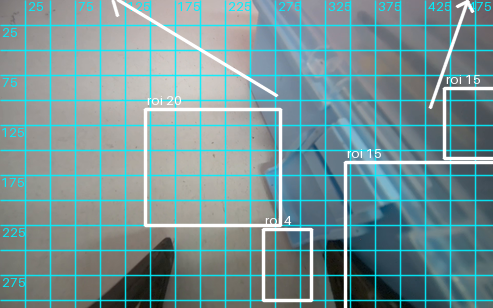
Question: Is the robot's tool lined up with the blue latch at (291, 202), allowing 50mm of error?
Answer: yes

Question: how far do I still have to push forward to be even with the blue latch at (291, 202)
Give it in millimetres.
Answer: Estimated 27mm.

